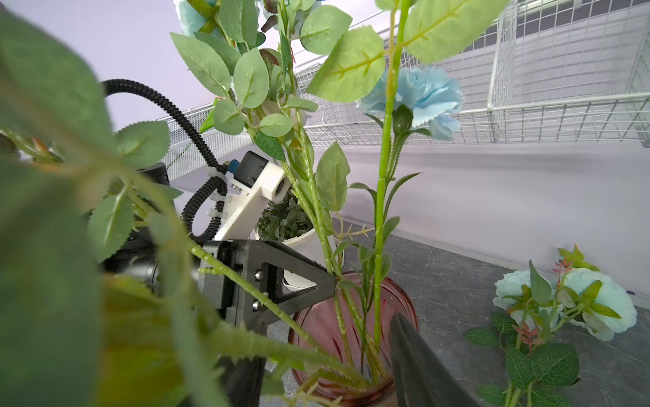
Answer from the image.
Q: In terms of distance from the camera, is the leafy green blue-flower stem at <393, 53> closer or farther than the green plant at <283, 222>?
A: closer
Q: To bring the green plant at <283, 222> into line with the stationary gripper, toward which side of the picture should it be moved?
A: right
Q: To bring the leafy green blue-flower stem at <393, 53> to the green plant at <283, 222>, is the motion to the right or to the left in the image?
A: left
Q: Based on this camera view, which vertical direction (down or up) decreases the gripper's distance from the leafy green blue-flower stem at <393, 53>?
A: up
